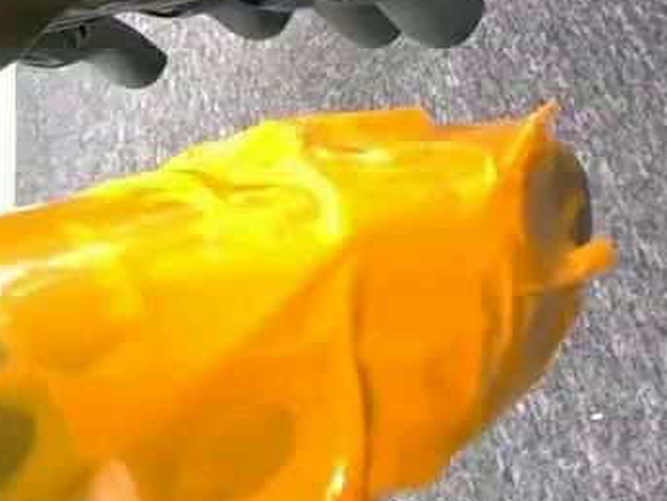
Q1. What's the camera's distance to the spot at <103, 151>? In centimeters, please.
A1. 90 cm

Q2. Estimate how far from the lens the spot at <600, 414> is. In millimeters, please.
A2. 468 mm

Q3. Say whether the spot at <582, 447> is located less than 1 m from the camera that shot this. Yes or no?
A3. yes

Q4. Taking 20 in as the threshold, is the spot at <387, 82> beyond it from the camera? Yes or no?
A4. yes

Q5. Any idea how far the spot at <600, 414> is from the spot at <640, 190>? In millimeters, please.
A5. 125 mm

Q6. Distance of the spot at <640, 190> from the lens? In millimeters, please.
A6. 470 mm

